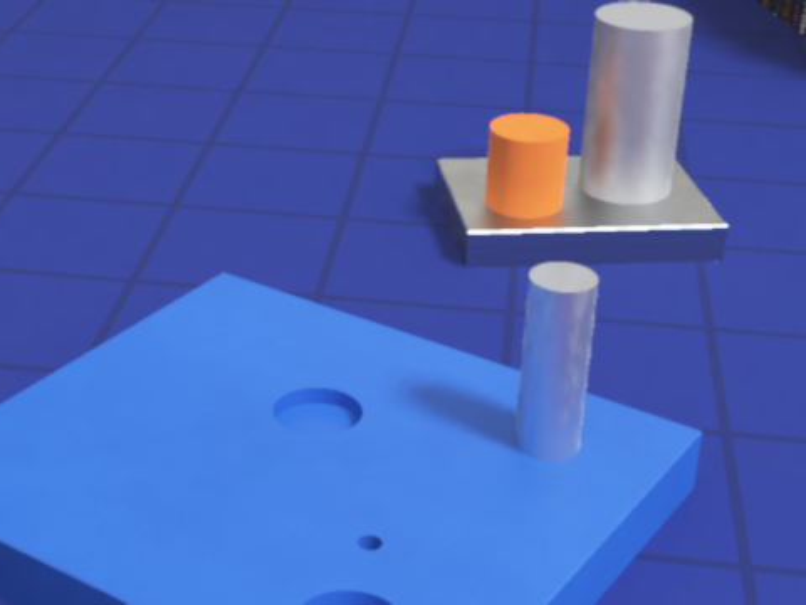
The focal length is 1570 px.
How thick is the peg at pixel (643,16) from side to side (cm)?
2.9
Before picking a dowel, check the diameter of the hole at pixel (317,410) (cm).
2.1
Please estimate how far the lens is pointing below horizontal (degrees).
27
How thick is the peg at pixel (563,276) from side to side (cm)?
1.5
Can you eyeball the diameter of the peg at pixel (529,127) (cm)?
2.4
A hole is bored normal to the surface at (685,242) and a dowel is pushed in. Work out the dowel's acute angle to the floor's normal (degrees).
90
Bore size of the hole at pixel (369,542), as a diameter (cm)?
0.5
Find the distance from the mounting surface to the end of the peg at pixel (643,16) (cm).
5.6
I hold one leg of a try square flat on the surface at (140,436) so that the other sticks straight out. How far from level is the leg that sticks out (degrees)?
90
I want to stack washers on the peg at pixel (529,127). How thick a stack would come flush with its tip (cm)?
2.5
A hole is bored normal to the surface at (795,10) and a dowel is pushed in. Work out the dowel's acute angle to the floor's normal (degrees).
90
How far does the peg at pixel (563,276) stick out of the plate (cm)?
4.3
